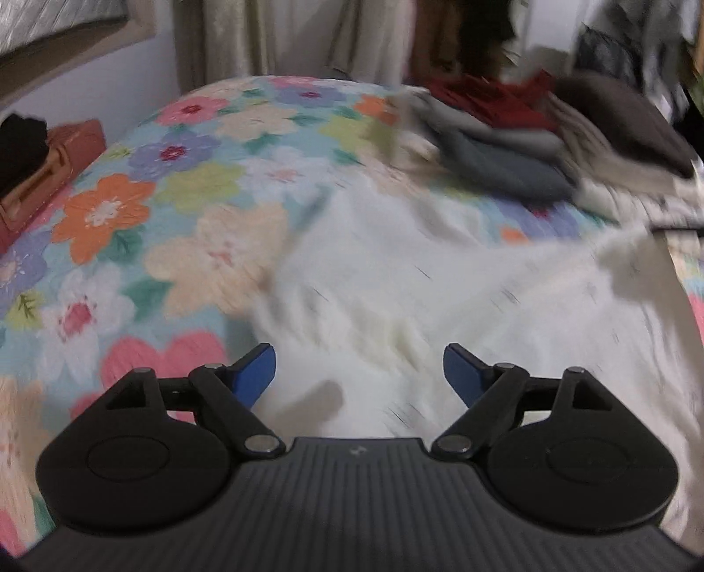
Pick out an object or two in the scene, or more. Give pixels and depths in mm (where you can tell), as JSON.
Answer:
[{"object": "orange-brown case", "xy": [49, 176]}, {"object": "floral bedspread", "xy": [176, 185], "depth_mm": 385}, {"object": "white garment", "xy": [440, 299], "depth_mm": 275}]

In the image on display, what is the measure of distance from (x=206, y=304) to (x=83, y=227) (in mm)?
239

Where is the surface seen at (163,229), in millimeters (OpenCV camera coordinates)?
(-217, -53, 327)

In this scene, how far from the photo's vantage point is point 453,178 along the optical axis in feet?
1.439

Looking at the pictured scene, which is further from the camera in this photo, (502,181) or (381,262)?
(502,181)

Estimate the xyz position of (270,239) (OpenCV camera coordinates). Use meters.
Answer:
(-0.087, -0.037, 0.333)

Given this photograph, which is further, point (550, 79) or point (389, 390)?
point (550, 79)

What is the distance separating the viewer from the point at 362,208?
360mm

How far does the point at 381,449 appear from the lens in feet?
0.196

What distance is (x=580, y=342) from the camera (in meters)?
0.264

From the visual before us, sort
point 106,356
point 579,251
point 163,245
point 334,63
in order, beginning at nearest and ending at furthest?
point 106,356 < point 163,245 < point 579,251 < point 334,63

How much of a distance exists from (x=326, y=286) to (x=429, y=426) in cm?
13.4

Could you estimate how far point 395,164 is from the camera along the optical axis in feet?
1.507

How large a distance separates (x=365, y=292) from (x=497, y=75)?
0.997 m

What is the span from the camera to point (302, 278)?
264mm

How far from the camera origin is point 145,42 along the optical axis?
29.01 inches

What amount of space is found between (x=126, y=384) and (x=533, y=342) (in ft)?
0.954

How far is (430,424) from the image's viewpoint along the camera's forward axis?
8.15 inches
